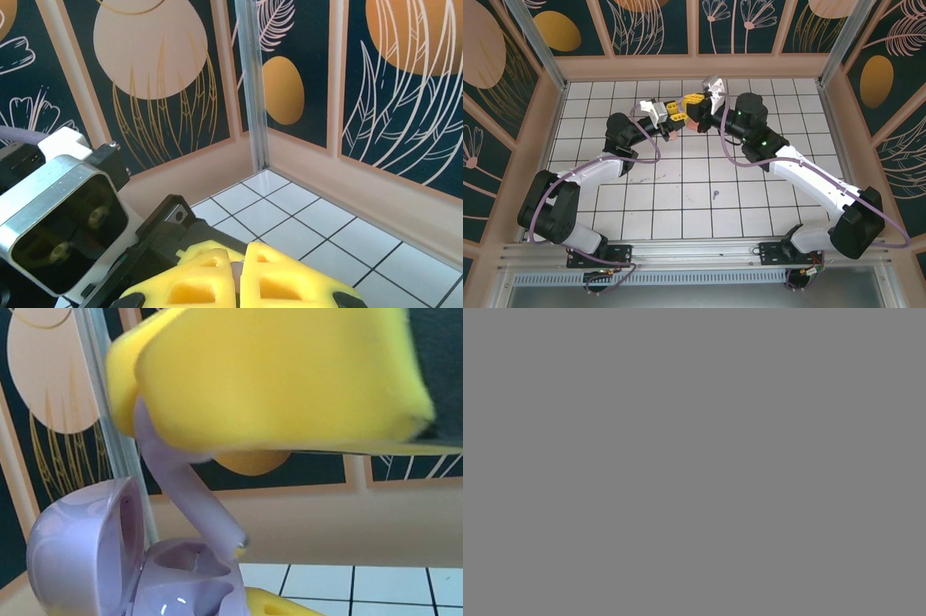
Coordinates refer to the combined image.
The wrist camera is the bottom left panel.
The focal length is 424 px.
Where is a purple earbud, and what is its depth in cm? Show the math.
Position in the image: (182, 479)
Edges: (135, 413), (244, 543)
Apparent size = sqrt((244 - 135)**2 + (543 - 413)**2) = 170 px
Real size ~ 2.7 cm
Depth = focal length * real size / apparent size = 424 * 2.7 / 170 = 6.7 cm
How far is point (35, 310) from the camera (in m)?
0.688
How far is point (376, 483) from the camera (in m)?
0.682
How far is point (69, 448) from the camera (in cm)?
73.4
